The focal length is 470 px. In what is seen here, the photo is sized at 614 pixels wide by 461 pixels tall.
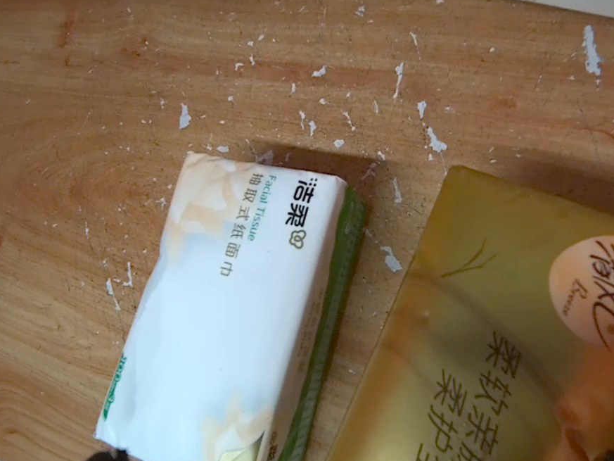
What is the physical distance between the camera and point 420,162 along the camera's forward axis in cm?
25.2

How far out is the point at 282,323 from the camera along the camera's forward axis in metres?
0.206

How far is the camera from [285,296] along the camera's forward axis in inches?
8.21

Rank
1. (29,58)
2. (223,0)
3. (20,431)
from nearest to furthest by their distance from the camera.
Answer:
(20,431) → (223,0) → (29,58)

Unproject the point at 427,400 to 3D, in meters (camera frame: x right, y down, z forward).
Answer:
(0.038, 0.050, 0.146)

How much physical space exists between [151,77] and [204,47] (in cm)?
4.7

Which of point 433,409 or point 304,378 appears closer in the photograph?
point 433,409

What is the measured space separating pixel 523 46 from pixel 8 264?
377 mm

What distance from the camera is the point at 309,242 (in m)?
0.211

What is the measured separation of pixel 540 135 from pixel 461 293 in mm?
120

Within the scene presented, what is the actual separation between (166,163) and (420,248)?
0.220 metres

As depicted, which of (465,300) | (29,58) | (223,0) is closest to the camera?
(465,300)

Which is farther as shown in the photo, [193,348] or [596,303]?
[193,348]

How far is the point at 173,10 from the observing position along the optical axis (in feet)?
1.235

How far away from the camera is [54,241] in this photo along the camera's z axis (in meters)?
0.364

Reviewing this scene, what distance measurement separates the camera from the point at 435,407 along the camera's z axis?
0.144 meters

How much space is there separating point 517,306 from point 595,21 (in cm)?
17.4

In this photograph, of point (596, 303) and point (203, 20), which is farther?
point (203, 20)

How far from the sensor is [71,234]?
14.09 inches

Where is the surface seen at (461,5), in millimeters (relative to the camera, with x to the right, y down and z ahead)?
(92, -124, 265)

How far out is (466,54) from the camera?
0.256 metres

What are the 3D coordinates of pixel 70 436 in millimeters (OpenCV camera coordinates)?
(-138, 114, 310)

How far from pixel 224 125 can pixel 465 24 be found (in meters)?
0.164
